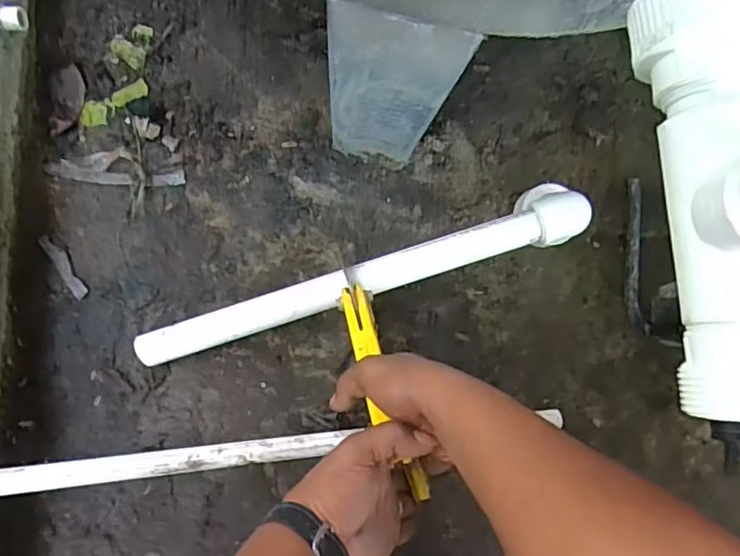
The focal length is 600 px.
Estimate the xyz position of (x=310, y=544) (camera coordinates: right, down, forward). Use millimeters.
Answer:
(-37, 166, 371)

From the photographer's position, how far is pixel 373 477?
15.94 inches

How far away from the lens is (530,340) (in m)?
0.626

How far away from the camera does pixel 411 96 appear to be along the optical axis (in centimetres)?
51.7

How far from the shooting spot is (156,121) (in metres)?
0.609

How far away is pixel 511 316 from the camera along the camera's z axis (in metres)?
0.625

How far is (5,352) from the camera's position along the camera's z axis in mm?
553

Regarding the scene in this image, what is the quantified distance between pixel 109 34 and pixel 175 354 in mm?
342

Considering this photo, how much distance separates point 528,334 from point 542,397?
6.6 centimetres

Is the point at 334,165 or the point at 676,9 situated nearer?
the point at 676,9

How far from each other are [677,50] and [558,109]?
41.4 centimetres

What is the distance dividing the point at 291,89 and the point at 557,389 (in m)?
0.423

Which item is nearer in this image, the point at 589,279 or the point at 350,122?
the point at 350,122

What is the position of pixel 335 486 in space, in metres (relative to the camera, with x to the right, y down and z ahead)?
(-0.023, 0.139, 0.396)

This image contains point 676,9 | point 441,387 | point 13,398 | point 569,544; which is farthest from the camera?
point 13,398

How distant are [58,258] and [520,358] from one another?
478 mm

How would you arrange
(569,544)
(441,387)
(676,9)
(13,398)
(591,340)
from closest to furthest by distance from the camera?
(676,9), (569,544), (441,387), (13,398), (591,340)

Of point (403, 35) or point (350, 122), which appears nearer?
point (403, 35)

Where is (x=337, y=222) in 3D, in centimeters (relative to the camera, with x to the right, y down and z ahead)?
(-3.4, -5.8, 62.3)

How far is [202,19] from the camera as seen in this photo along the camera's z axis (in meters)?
0.634

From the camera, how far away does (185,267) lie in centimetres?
60.5

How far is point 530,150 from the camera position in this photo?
2.120ft

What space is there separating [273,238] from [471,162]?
0.740 ft
